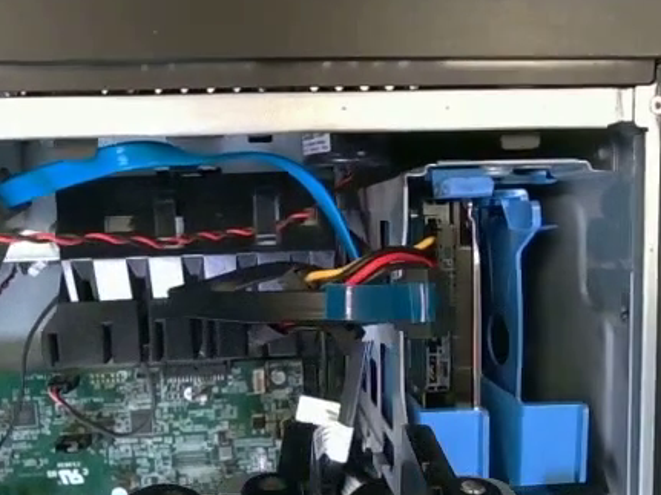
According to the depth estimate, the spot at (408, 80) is 16.7 centimetres from the camera.
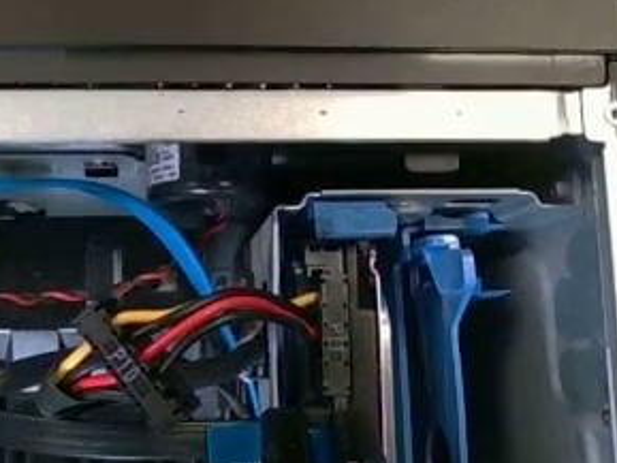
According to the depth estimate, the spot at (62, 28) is 16.2 centimetres from the camera.
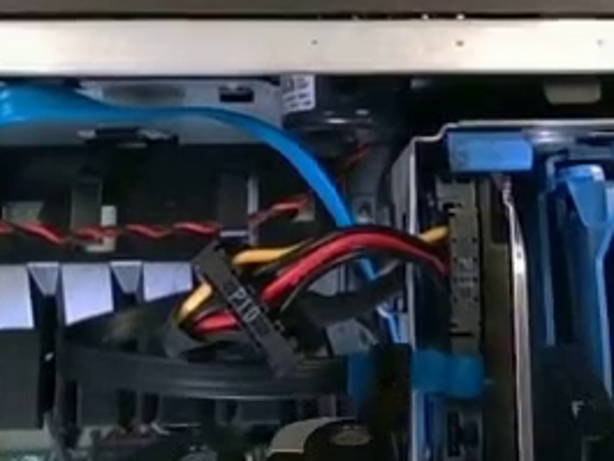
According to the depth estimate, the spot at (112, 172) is 24.2 centimetres from the camera.
